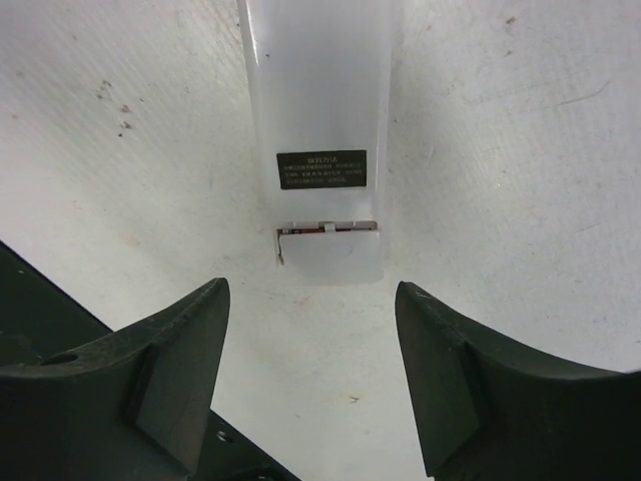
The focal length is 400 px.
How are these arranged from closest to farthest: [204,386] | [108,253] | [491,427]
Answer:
[491,427]
[204,386]
[108,253]

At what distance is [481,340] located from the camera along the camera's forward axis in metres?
0.087

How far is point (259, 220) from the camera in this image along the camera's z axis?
0.203 m

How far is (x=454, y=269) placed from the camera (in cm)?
21.5

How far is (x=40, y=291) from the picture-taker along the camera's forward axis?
24.1 cm

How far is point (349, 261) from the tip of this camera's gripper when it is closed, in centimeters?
4.8

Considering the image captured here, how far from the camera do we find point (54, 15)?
152mm

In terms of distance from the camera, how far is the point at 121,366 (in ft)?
0.224

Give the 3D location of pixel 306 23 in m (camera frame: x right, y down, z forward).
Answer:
(-0.004, -0.075, 0.136)

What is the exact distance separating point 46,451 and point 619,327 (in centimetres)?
28.3

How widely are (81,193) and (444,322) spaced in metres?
0.187

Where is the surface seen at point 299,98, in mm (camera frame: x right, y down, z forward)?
(-7, -54, 150)

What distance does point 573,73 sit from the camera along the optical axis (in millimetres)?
155

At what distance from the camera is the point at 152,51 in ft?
0.519

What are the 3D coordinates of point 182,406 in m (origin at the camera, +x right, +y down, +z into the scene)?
(-0.034, 0.042, 0.098)

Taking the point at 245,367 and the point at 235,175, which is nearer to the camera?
the point at 235,175

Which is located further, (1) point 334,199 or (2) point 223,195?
(2) point 223,195

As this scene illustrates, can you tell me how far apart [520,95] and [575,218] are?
0.073 m

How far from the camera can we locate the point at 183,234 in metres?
0.211

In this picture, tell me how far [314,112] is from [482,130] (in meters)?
0.074

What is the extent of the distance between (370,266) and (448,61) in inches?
3.78

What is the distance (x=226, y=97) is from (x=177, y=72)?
0.071 ft

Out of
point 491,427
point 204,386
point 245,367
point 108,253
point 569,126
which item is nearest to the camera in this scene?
point 491,427

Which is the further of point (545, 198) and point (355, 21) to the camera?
point (545, 198)

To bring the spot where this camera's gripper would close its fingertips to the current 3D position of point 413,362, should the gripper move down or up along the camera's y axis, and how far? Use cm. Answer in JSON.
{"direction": "down", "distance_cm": 1.9}

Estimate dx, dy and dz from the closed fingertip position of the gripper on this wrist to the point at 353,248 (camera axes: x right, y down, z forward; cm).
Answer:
(1.9, -1.5, 3.8)

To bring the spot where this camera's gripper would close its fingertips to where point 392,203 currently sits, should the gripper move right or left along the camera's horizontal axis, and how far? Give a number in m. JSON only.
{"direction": "right", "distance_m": 0.039}
